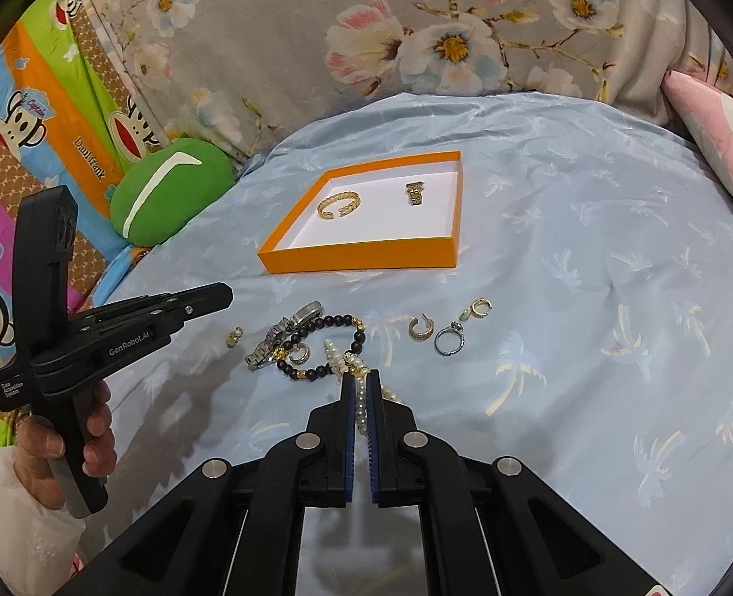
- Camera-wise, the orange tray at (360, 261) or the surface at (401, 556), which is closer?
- the surface at (401, 556)
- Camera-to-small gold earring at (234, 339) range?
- 26.4 cm
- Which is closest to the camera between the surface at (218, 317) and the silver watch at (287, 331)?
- the silver watch at (287, 331)
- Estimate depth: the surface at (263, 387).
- 21.5 cm
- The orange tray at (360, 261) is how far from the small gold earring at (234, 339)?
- 14.0 cm
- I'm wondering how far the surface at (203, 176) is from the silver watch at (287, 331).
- 61.5 cm
